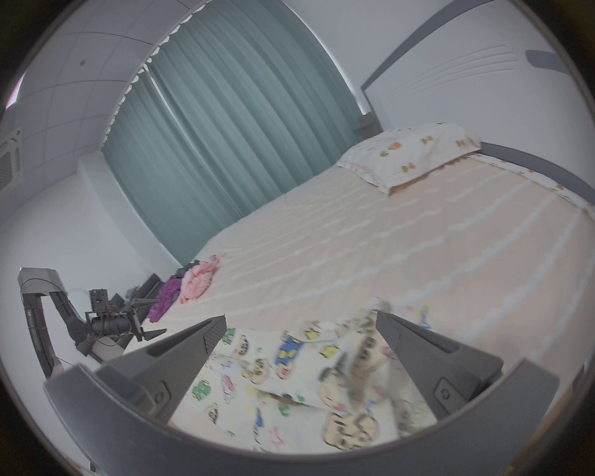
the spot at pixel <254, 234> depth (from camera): 82.8 centimetres.
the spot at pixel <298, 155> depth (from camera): 146.0 centimetres.
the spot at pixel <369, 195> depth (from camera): 47.2 centimetres.
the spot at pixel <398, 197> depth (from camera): 37.4 centimetres.
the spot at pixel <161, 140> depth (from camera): 135.9 centimetres.
